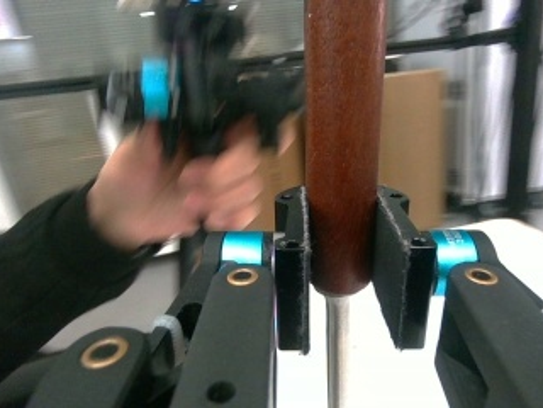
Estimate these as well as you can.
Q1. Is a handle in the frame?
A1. yes

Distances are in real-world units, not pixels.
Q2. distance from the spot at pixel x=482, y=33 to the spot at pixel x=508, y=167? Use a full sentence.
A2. The distance of the spot at pixel x=482, y=33 from the spot at pixel x=508, y=167 is about 48.7 cm.

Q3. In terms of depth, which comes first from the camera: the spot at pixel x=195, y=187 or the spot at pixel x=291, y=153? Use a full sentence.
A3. Of the two, the spot at pixel x=195, y=187 and the spot at pixel x=291, y=153, the one nearest the camera is the spot at pixel x=195, y=187.

